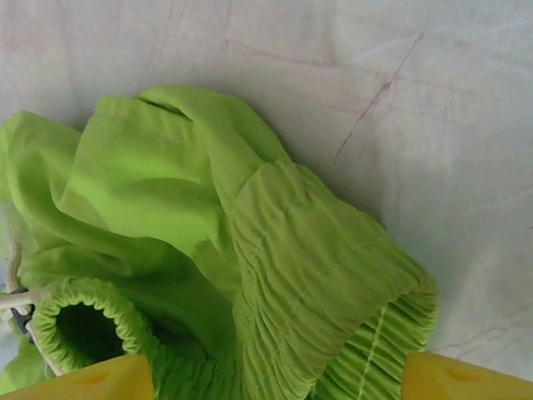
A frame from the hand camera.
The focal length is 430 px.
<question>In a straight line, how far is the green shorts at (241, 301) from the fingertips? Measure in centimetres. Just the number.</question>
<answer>3.3</answer>
